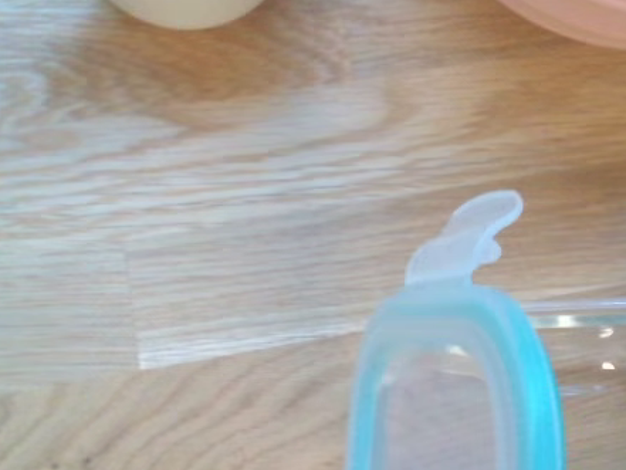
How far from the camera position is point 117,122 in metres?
0.35

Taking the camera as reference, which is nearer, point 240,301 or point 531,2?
point 531,2

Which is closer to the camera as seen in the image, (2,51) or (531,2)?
(531,2)

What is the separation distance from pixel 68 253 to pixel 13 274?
2.2 centimetres

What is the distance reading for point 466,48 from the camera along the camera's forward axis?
0.36 metres

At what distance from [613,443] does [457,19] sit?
18.6 cm

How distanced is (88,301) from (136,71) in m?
0.10

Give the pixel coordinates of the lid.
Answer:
(452, 456)

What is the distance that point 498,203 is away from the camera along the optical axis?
34.5 cm

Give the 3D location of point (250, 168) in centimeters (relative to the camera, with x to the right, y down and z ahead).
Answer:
(-2.5, -2.7, 34.7)

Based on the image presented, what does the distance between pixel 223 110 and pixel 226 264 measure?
0.06 m

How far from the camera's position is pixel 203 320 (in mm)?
334

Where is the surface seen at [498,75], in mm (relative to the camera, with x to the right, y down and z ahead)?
(78, -67, 358)

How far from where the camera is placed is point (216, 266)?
0.34 m

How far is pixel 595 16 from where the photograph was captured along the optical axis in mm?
285

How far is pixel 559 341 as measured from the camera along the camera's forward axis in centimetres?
33.3

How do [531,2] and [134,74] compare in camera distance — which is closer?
[531,2]

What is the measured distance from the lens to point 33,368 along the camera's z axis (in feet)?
1.08
